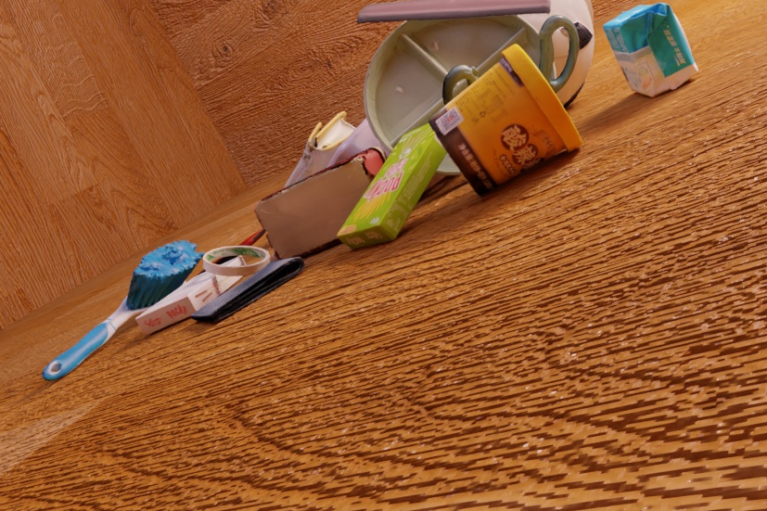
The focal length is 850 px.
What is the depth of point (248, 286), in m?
0.939
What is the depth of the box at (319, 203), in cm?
100.6
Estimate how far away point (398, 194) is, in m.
0.896
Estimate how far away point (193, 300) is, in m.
1.079
